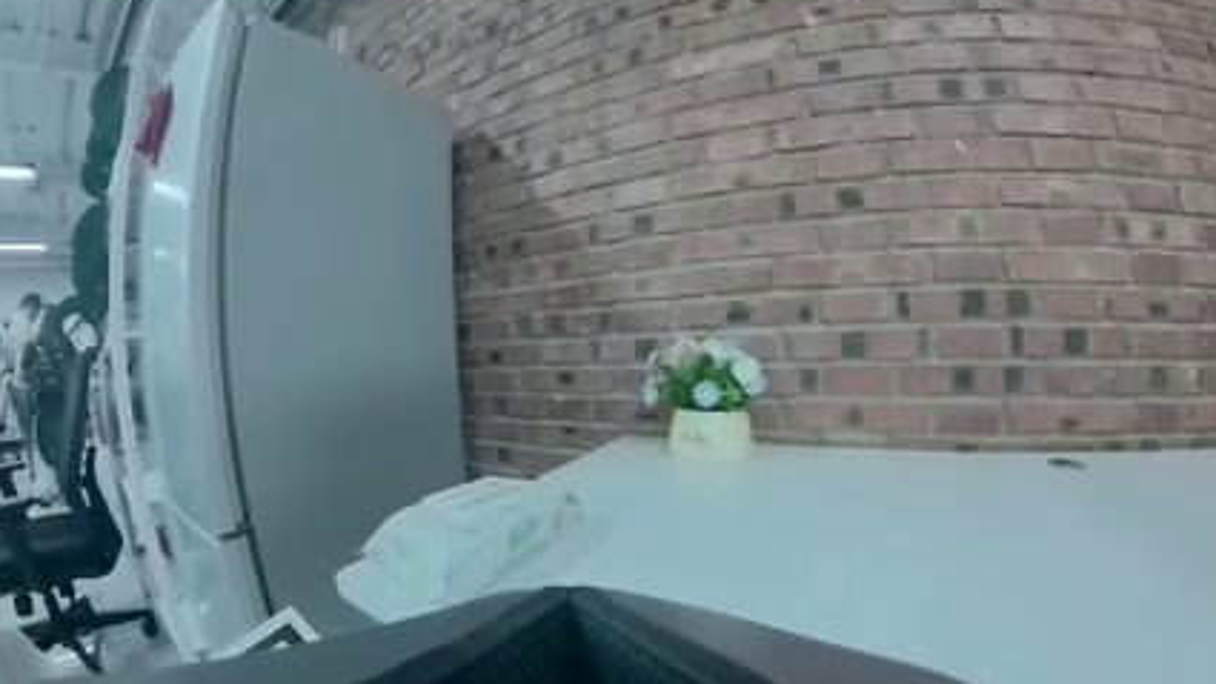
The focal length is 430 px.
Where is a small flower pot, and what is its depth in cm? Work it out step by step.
Position in the image: (699, 433)
Endpoints: (670, 435), (751, 435)
Span in the image = 751 - 670 = 81 px
Real span ≈ 11.6 cm
Distance = focal length * real span / span in the image = 430 * 11.6 / 81 = 61.6 cm
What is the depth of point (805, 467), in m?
0.56
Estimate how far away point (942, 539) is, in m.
0.32
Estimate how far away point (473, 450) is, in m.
1.00
